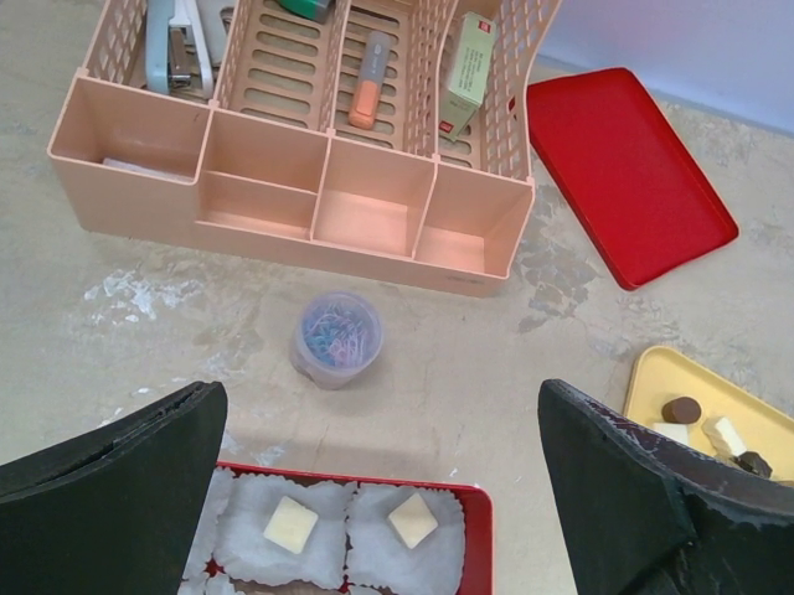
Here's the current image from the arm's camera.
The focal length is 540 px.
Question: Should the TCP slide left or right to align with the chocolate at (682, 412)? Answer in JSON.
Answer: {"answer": "right"}

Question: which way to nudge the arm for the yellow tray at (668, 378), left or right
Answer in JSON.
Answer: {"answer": "right"}

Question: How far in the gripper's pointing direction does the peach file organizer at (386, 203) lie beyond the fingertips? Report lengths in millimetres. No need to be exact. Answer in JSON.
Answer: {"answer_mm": 278}

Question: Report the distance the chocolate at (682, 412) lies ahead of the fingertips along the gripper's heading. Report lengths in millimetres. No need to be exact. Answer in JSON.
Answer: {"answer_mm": 165}

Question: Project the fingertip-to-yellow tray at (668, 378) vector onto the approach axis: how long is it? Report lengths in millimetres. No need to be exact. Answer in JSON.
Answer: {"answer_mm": 203}

